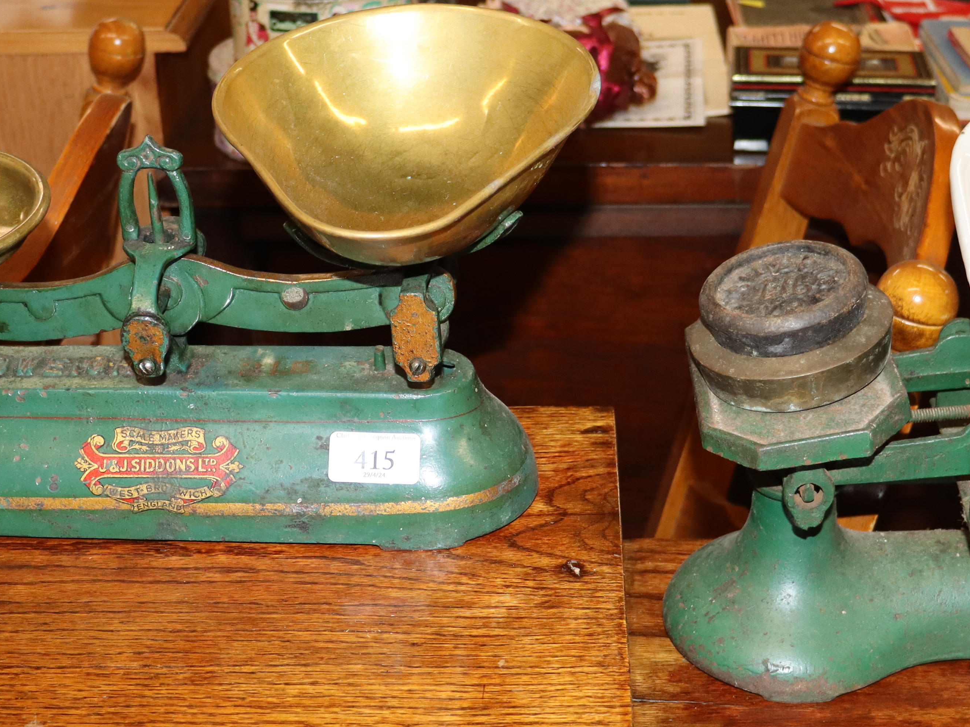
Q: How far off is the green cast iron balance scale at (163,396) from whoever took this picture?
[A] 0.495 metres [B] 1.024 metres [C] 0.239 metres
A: [B] 1.024 metres
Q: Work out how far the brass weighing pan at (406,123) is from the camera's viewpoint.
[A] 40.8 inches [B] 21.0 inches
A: [A] 40.8 inches
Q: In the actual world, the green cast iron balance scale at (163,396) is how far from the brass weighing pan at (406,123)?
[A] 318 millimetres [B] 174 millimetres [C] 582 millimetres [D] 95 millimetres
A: [B] 174 millimetres
